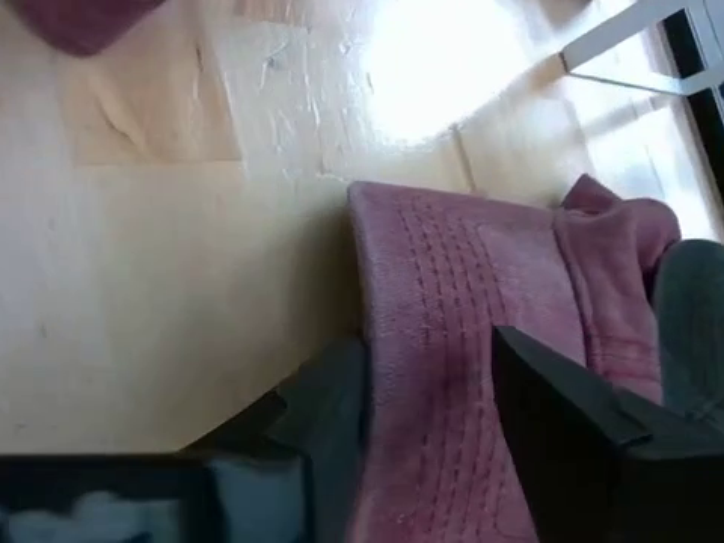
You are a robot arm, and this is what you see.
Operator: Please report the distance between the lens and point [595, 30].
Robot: Estimated at 0.268 m.
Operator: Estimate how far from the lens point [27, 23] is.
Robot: Maybe 0.119 m.
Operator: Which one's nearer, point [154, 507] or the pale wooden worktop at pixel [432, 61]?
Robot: I'd say point [154, 507].
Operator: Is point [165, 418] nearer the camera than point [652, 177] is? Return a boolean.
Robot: true
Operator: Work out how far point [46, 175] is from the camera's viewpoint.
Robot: Estimated at 0.114 m.
